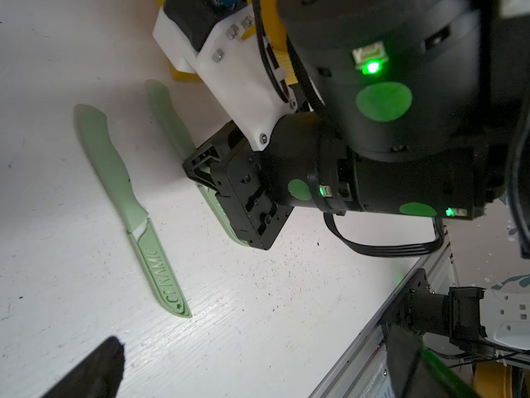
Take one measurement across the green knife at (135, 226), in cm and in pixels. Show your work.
Real size ≈ 16.6 cm
Edges: (82, 104), (173, 314)
Apparent size = √((173 - 82)² + (314 - 104)²) = 229 px
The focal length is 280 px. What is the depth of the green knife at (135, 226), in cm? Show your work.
Depth = focal length × real size / apparent size = 280 × 16.6 / 229 = 20.3 cm
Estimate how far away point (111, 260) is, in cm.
20.5
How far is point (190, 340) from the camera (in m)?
0.238
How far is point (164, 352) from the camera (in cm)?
22.3
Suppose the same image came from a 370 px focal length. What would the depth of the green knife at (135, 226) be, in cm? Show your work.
Depth = focal length × real size / apparent size = 370 × 16.6 / 229 = 26.8 cm
